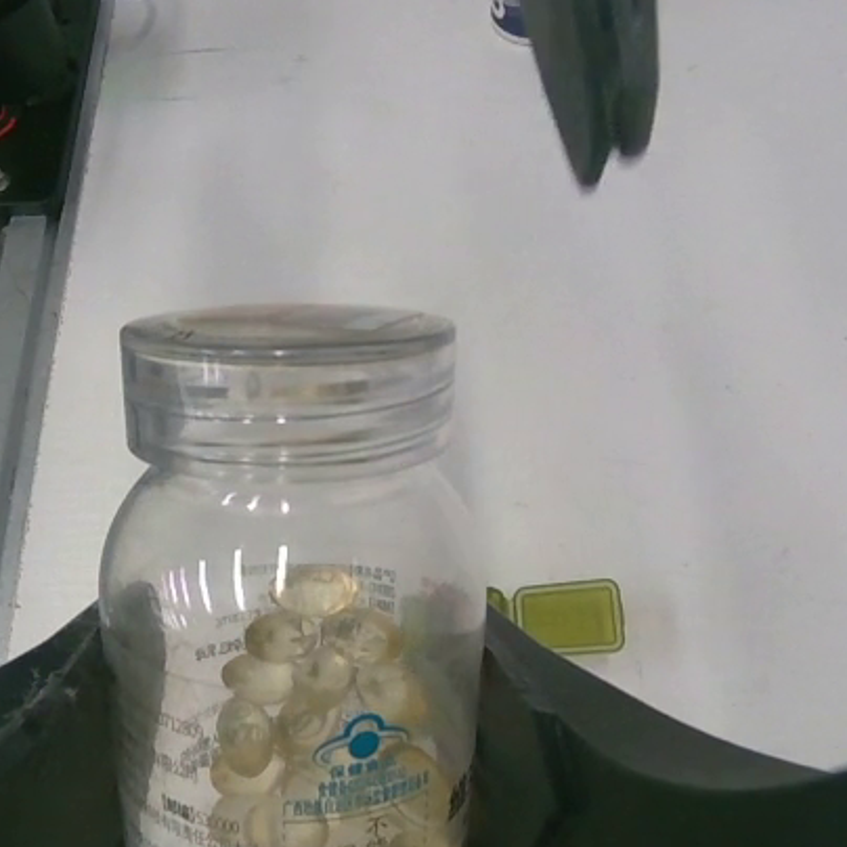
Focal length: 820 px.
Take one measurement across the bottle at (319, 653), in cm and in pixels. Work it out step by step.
Physical size: about 4.7 cm
Endpoints: (107, 653), (481, 653)
Size in the image = 481 - 107 = 374 px
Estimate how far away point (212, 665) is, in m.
0.087
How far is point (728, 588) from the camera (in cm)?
34.1
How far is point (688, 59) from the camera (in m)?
0.467
